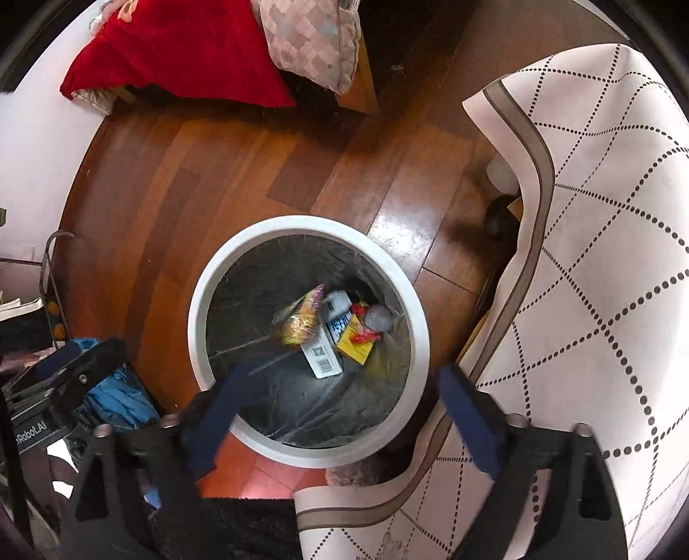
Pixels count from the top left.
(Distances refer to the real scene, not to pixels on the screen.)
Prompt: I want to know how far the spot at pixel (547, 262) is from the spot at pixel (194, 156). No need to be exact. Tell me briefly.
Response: About 81 cm apart.

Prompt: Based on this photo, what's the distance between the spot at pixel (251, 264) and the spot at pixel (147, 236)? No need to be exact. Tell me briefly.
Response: That's roughly 62 cm.

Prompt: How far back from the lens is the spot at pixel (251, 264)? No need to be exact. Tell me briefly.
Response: About 28 cm.

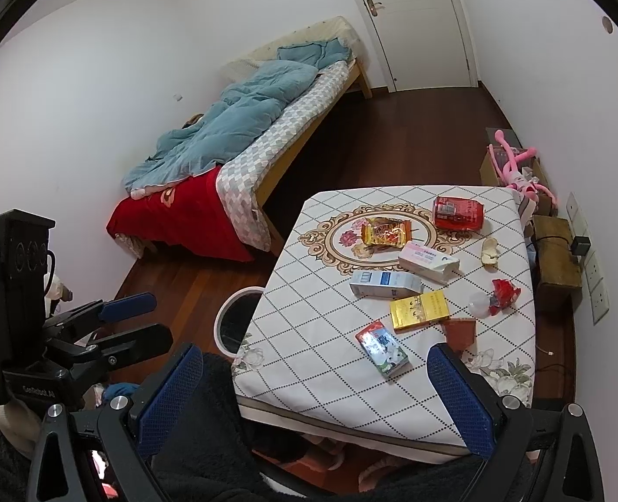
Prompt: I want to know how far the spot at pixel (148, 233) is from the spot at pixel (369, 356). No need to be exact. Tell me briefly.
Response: About 161 cm apart.

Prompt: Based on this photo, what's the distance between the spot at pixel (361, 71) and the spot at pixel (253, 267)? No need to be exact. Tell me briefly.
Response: That's roughly 212 cm.

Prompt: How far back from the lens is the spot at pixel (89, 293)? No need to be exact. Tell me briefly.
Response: About 153 cm.

